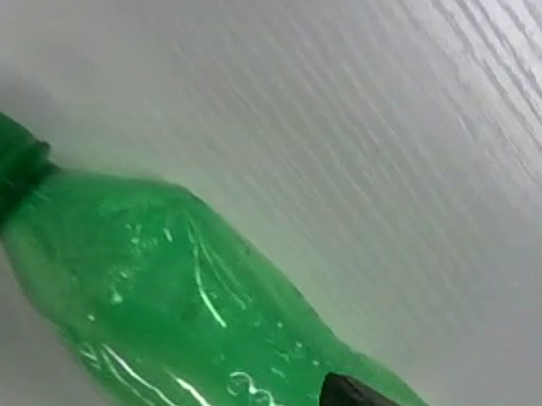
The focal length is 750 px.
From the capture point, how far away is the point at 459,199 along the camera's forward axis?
0.791 feet

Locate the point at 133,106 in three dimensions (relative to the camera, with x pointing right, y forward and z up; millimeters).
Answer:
(-41, 220, 28)

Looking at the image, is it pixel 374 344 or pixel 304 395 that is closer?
pixel 304 395

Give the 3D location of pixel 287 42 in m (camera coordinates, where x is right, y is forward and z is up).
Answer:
(0.004, 0.223, 0.045)

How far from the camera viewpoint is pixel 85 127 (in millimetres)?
220

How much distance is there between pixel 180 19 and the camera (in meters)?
0.217

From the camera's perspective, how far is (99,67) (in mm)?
217

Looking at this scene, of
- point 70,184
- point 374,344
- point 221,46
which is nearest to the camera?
point 70,184

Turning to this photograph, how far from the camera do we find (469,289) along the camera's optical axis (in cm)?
24.9

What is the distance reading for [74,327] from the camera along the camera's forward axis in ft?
0.650

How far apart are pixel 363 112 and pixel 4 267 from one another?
11.9 cm

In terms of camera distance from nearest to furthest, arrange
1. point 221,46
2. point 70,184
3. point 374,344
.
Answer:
point 70,184 < point 221,46 < point 374,344

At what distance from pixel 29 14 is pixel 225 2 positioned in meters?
0.055

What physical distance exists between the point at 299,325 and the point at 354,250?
1.62 inches

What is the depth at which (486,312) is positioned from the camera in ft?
0.824

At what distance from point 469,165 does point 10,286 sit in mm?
146

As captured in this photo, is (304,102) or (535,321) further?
(535,321)

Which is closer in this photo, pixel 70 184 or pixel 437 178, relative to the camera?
pixel 70 184

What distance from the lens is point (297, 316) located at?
210 millimetres

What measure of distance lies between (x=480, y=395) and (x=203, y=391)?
108mm

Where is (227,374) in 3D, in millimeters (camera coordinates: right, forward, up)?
(-11, 196, -46)

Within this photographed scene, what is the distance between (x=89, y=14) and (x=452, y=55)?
4.10 inches

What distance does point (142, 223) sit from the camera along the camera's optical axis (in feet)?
0.647
